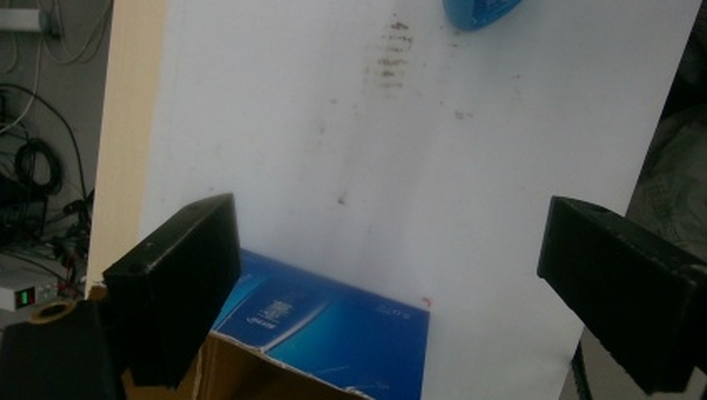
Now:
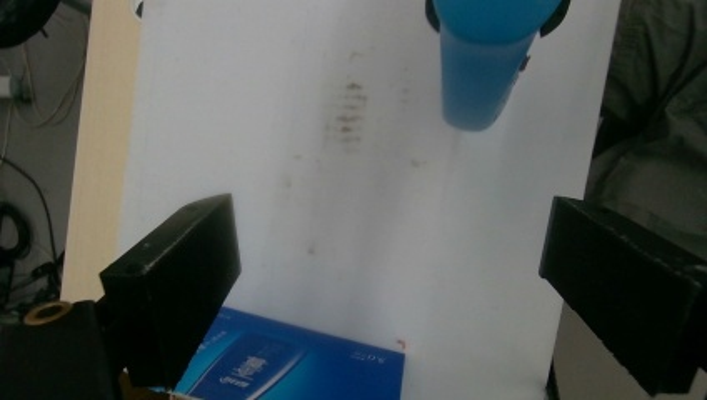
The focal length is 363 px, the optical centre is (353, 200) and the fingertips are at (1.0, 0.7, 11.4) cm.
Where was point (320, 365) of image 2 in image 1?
[345, 315]
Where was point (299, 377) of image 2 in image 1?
[324, 325]
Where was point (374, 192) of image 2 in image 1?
[412, 143]
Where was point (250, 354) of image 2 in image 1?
[277, 298]
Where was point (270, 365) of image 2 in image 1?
[296, 311]
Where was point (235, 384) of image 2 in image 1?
[262, 324]
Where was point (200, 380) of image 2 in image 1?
[228, 318]
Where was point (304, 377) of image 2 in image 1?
[329, 325]
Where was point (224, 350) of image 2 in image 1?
[250, 292]
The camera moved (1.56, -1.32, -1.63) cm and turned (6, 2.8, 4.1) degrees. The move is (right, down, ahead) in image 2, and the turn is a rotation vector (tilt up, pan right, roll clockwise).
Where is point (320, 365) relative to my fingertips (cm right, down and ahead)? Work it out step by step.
Match in image 1: (345, 315)
Lens distortion: small
Without the rotation = (345, 315) rotated by (-6, -2.8, -4.1) degrees = (337, 360)
Parallax in x = 337 - 320 = 17 px
Pixels from centre = 337 - 353 = -16 px
Depth = (focal length * move right - pixels from centre * move ahead) / parallax = (363 * 1.56 - (-16) * (-1.63)) / 17 = (566.28 - 26.08) / 17 = 540.2 / 17 = 31.8 cm
Right of the camera = (x - centre x) * depth / focal length = (320 - 353) * 31.8 / 363 = -2.9 cm
Down from the camera = (y - centre y) * depth / focal length = (365 - 200) * 31.8 / 363 = 14.5 cm
From the fingertips = (right, down, depth) - fingertips = (-2.9, 14.5, 31.8) - (1.0, 0.7, 11.4) = (-3.9, 13.8, 20.4) cm
Is that point where the fingertips would close? no
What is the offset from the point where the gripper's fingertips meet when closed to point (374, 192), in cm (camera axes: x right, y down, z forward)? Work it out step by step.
Match in image 1: (412, 143)
Lens distortion: small
Without the rotation = (412, 143) rotated by (-6, -2.8, -4.1) degrees = (391, 178)
Parallax in x = 391 - 374 = 17 px
Pixels from centre = 391 - 353 = 38 px
Depth = (focal length * move right - pixels from centre * move ahead) / parallax = (363 * 1.56 - 38 * (-1.63)) / 17 = (566.28 - (-61.94)) / 17 = 628.22 / 17 = 37.0 cm
Right of the camera = (x - centre x) * depth / focal length = (374 - 353) * 37.0 / 363 = 2.1 cm
Down from the camera = (y - centre y) * depth / focal length = (192 - 200) * 37.0 / 363 = -0.8 cm
From the fingertips = (right, down, depth) - fingertips = (2.1, -0.8, 37.0) - (1.0, 0.7, 11.4) = (1.1, -1.5, 25.6) cm
Is that point where the fingertips would close? no
